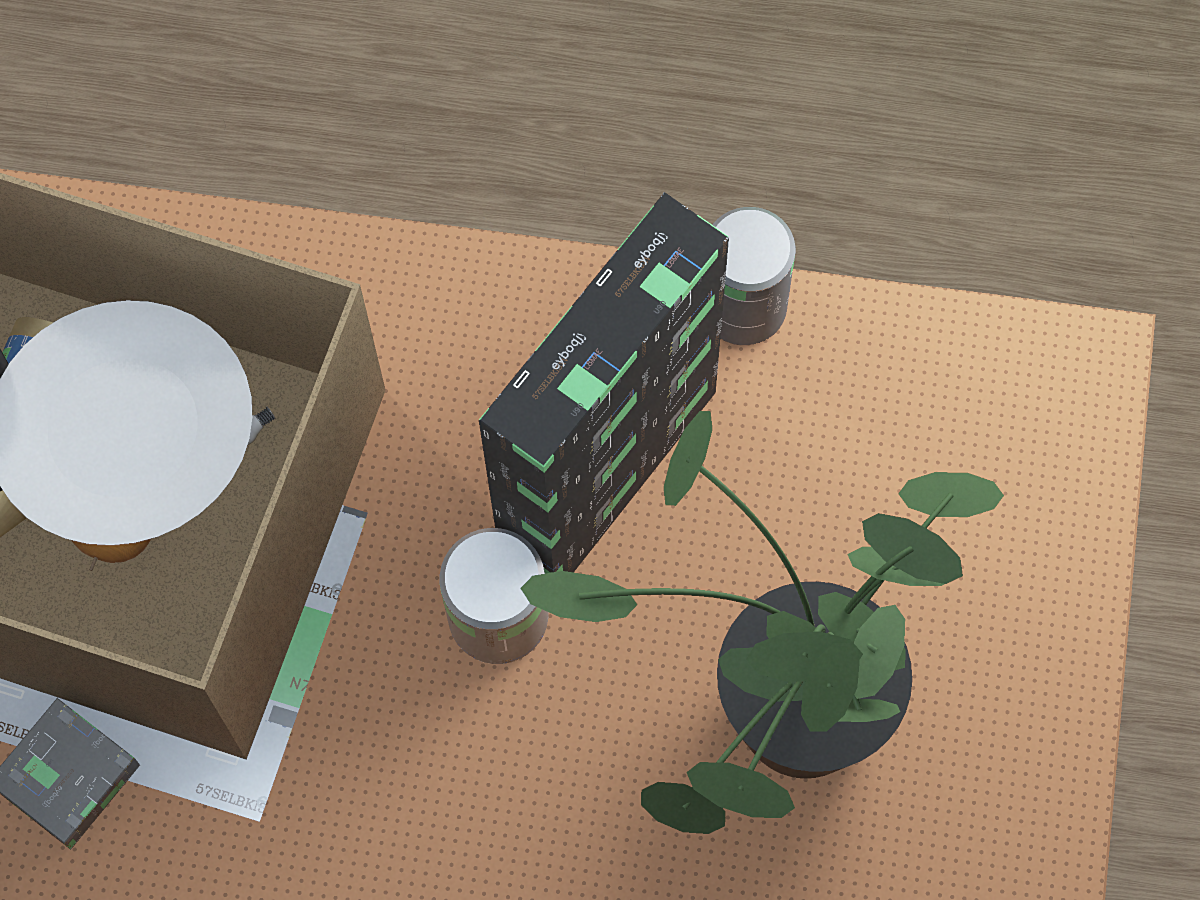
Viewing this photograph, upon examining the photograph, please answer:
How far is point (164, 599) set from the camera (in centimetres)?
214.6

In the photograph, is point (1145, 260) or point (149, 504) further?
point (1145, 260)

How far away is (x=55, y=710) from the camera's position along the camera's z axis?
209.7 cm

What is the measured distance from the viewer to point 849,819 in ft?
6.869

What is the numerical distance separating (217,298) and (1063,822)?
0.720 meters

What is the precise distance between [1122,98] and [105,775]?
5.142 ft

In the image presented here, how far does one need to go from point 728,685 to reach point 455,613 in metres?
0.199

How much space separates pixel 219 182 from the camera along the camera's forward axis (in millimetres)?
3162

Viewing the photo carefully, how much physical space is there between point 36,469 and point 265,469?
0.703ft

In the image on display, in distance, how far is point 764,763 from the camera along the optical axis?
209.5 centimetres

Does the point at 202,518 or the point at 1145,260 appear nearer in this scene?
the point at 202,518

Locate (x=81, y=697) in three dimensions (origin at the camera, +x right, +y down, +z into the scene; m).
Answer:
(-0.374, 0.178, 2.092)

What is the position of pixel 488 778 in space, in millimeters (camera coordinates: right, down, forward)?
(-81, 238, 2106)

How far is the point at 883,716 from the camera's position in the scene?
183.5cm

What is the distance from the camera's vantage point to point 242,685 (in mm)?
2017

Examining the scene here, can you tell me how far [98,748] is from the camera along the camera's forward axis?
208.8cm

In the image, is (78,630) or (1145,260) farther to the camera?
(1145,260)
